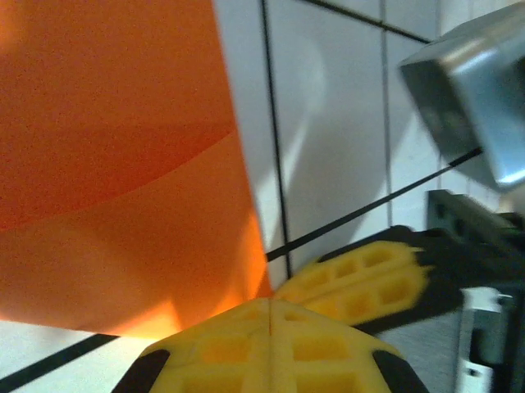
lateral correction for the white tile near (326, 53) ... Right
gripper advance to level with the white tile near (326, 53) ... 9.1 centimetres
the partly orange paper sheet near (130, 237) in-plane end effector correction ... 3.5 centimetres to the left, 2.6 centimetres up
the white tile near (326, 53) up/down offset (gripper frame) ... 6.6 centimetres up
